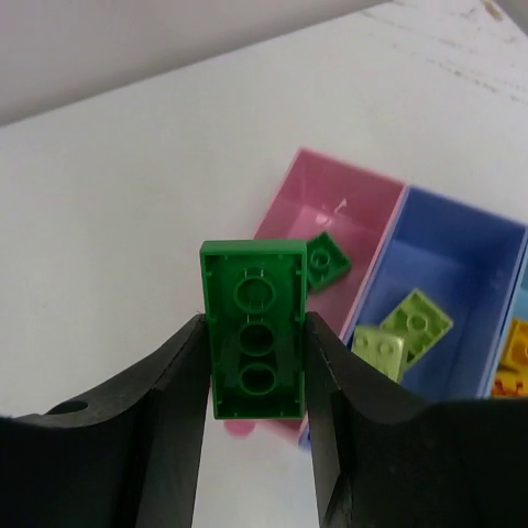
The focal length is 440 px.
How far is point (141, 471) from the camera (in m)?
0.07
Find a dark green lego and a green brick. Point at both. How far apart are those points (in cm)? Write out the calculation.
Dark green lego: at (329, 264), depth ≈ 30.3 cm
Green brick: at (253, 277), depth ≈ 12.6 cm
Gap in the image plane ≈ 4.5 cm
Depth gap = 30.3 - 12.6 = 17.7 cm
Straight-line distance = √(gap in the image plane² + depth gap²) = √(4.5² + 17.7²) = 18.3 cm
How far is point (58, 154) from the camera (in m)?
0.39
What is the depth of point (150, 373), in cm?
9.4
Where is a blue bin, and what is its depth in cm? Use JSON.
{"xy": [451, 250], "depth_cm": 30.6}
